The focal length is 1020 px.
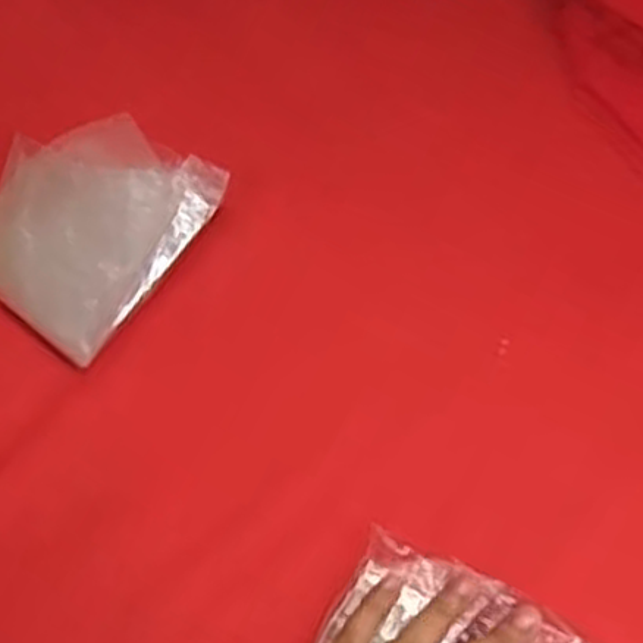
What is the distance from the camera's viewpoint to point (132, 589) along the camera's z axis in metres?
0.575

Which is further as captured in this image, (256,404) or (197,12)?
(197,12)

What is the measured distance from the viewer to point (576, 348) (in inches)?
24.93

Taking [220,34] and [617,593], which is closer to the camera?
[617,593]

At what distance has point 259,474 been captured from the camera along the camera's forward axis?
23.70 inches

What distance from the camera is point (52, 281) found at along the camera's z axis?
1.952ft

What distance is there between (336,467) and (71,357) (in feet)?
0.567

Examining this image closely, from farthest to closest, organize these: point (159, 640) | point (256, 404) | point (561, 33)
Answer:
point (561, 33), point (256, 404), point (159, 640)

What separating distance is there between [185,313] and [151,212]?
81 millimetres

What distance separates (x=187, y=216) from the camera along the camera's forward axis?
624 mm

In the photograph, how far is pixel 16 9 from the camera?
734 millimetres

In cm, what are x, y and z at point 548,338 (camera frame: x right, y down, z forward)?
(13.7, 1.0, 63.6)

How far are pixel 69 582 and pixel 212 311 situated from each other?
7.17 inches

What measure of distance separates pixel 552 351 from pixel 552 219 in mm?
86

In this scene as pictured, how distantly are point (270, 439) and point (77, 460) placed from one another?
11.5 cm

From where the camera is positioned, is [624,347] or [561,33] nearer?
[624,347]

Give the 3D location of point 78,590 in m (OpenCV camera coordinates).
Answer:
(-0.136, 0.150, 0.573)

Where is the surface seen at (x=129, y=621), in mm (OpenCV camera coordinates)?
(-106, 165, 568)

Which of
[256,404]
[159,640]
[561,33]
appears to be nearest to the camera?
[159,640]

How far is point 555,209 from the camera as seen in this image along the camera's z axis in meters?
0.659

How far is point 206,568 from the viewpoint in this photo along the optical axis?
579 millimetres

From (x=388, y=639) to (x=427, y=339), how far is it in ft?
0.591

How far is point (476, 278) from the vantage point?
65.1 cm
